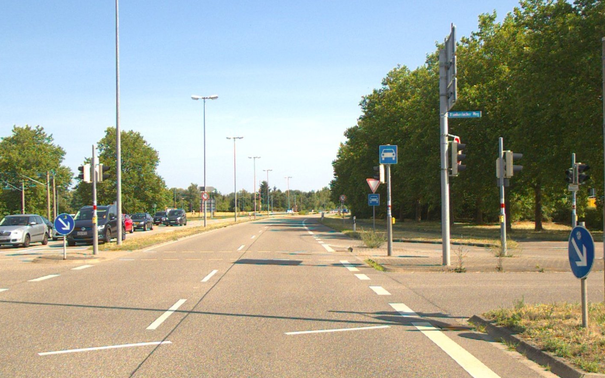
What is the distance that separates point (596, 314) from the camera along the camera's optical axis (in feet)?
28.1

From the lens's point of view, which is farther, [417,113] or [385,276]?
[417,113]

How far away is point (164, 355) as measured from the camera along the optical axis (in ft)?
23.8

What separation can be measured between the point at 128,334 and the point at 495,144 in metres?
41.1

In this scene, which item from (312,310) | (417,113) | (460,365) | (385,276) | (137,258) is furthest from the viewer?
(417,113)

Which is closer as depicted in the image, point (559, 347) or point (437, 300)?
point (559, 347)

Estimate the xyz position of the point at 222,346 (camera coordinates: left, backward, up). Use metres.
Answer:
(0.89, -7.72, -1.68)

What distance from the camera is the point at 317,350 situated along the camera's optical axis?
7503 mm

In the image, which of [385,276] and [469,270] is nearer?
[385,276]

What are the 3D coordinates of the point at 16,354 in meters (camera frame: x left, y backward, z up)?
(3.01, -7.26, -1.66)

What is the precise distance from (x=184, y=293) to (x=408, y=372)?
6.93 meters

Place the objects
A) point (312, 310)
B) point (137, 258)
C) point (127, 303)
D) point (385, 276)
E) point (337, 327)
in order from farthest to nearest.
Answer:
point (137, 258) → point (385, 276) → point (127, 303) → point (312, 310) → point (337, 327)

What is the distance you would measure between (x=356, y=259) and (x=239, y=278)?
21.8ft

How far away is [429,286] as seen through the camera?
13892 mm

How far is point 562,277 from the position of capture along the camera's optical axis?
15710 mm

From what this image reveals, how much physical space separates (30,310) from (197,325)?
3.14 m

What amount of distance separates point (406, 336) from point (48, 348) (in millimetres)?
4162

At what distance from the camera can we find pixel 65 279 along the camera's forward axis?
15.2 m

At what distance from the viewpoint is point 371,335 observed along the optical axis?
8.54 metres

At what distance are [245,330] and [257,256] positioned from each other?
14311mm

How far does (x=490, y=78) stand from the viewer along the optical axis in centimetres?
4853

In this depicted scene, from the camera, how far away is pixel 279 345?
308 inches

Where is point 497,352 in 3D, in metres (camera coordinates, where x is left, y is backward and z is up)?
(-2.08, -7.39, -1.67)
